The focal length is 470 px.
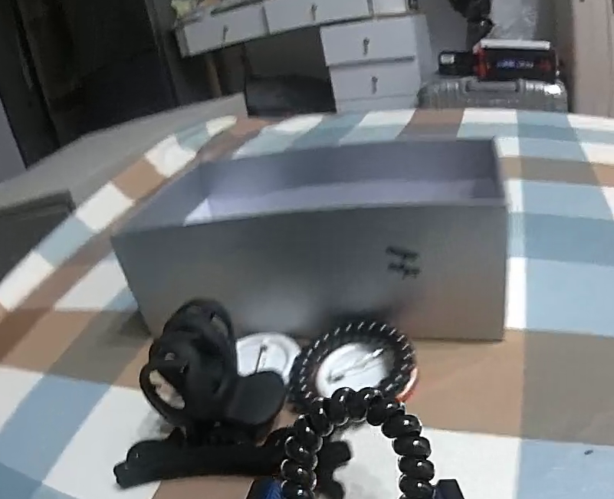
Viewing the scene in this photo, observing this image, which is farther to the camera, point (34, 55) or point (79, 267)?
point (34, 55)

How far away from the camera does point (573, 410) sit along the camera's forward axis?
0.478 feet

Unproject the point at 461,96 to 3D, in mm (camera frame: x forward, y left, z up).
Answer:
(1380, -458, 501)

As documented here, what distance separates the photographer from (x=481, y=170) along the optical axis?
0.25 metres

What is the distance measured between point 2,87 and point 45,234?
8.425ft

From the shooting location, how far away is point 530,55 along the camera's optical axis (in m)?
1.25

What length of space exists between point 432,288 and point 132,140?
55.2 centimetres

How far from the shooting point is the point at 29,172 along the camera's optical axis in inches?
29.06

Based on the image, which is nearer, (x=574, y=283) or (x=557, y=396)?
(x=557, y=396)

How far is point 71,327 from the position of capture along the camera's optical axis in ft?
0.94

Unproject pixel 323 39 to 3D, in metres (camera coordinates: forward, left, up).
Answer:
(1.674, -0.040, 0.807)

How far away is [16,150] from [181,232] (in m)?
2.98

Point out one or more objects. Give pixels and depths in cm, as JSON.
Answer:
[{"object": "grey box", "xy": [316, 256], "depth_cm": 19.3}, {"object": "long black clip", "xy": [201, 455], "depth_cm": 15.5}, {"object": "round white badge", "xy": [266, 352], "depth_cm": 21.0}]

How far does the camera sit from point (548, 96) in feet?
4.13

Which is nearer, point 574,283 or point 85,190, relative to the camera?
point 574,283

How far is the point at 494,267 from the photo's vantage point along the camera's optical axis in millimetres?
172

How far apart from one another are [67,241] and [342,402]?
397 millimetres

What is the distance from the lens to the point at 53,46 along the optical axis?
2107 millimetres
